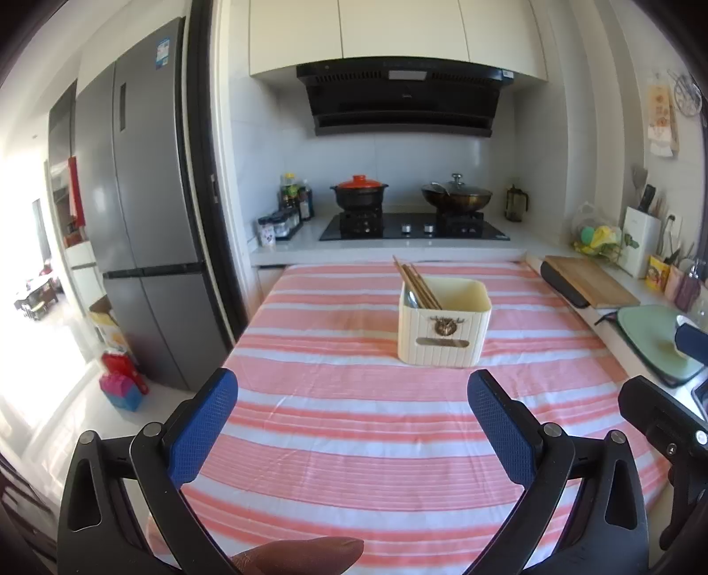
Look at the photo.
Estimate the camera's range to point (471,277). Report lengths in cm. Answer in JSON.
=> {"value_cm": 78.7}
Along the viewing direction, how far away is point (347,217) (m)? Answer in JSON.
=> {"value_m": 1.129}
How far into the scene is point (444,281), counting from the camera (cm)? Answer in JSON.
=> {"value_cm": 53.1}
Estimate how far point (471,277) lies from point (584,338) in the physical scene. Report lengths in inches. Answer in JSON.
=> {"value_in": 15.7}
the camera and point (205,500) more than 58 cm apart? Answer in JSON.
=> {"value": false}
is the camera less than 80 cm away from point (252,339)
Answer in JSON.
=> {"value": true}
